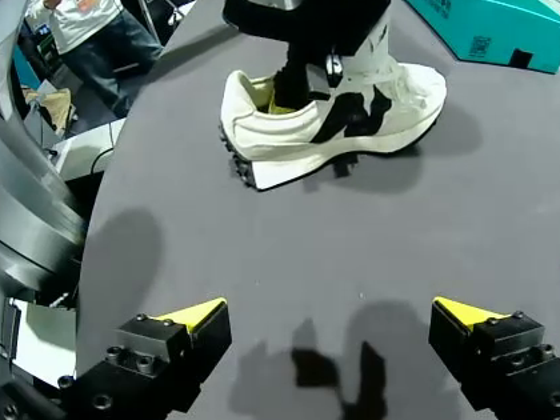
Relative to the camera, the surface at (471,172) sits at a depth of 11.1 inches.
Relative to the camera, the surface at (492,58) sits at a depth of 14.4 inches.
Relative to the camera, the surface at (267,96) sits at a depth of 11.4 inches.
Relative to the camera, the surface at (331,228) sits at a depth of 11.2 inches.
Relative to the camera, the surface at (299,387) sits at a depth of 8.5 inches.
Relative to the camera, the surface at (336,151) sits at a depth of 12.0 inches.
